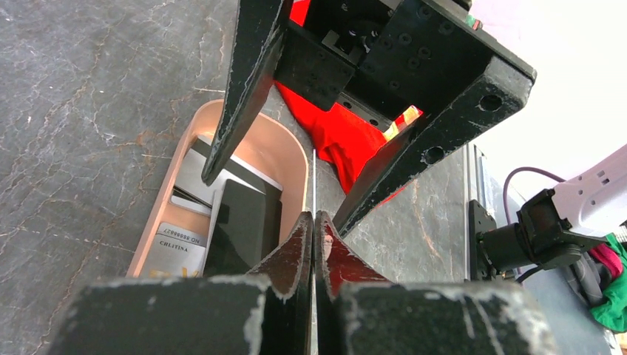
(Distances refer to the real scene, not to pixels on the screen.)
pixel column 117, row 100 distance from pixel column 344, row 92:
17.7 cm
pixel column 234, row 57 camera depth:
14.3 cm
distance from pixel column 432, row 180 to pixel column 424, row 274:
17.9 cm
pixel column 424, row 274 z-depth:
38.9 cm
